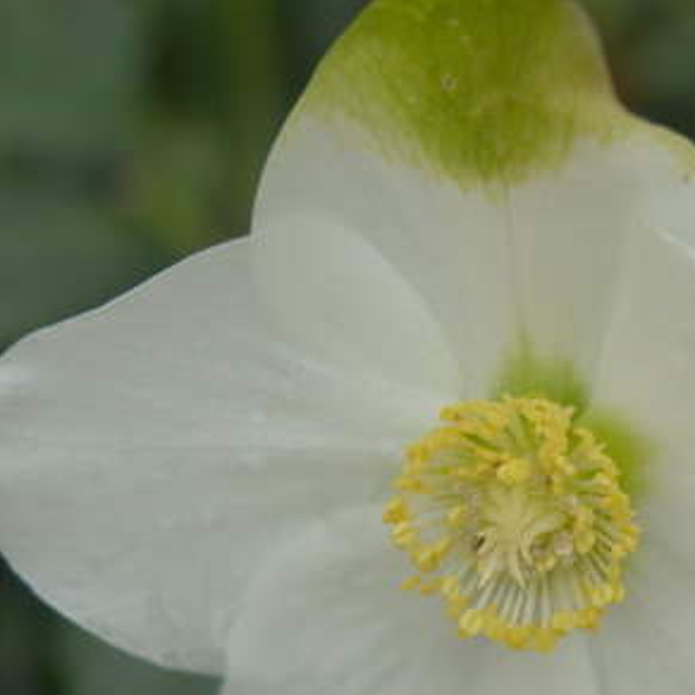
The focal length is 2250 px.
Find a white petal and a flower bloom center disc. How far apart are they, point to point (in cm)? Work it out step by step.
White petal: at (199, 431), depth ≈ 13.8 cm
Flower bloom center disc: at (514, 521), depth ≈ 14.7 cm
Offset in the image plane ≈ 2.0 cm
Depth offset = 14.7 − 13.8 = 0.9 cm
Straight-line distance = √(offset in the image plane² + depth offset²) = √(2.0² + 0.9²) = 2.2 cm
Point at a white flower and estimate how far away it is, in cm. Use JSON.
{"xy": [529, 519], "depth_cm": 14.7}
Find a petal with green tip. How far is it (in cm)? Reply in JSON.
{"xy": [493, 165], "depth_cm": 13.7}
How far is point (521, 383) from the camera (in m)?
0.146
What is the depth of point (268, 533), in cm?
14.3
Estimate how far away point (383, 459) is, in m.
0.145
